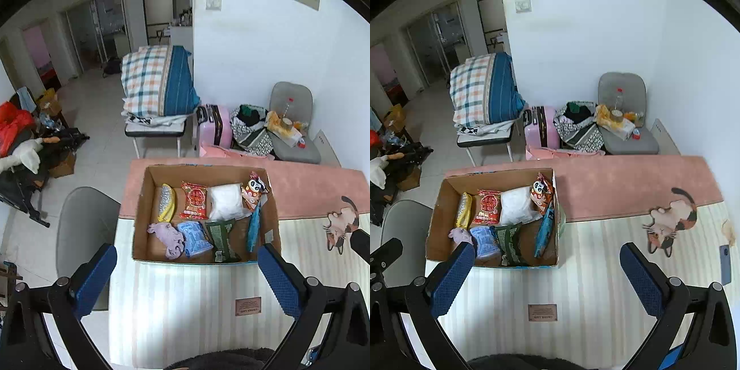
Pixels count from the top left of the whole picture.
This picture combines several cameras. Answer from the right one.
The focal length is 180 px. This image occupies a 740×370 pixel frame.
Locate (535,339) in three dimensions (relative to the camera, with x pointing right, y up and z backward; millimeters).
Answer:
(-46, -401, -323)

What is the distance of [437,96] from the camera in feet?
8.608

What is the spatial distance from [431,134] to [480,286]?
2382mm

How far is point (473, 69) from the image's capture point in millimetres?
978

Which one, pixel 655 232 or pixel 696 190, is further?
pixel 696 190

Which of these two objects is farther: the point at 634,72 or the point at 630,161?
the point at 634,72

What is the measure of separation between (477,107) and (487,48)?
3002 mm

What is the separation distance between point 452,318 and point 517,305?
219 millimetres

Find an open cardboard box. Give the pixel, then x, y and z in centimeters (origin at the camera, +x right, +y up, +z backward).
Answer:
(433, 227), at (-33.3, -11.5, -38.9)

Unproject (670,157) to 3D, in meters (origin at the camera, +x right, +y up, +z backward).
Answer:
(0.510, 0.127, -0.644)

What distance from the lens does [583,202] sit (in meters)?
0.538

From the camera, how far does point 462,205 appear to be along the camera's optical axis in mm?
477

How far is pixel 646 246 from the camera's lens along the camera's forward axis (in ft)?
1.494

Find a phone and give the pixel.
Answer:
[725,265]

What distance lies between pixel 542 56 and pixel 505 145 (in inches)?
39.04

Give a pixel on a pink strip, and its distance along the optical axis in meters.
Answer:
(619, 182), 0.574 meters

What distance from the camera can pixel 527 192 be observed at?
49.0 cm

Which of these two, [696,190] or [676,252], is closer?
[676,252]

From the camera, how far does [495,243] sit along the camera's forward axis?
0.447m

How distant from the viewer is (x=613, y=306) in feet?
1.208
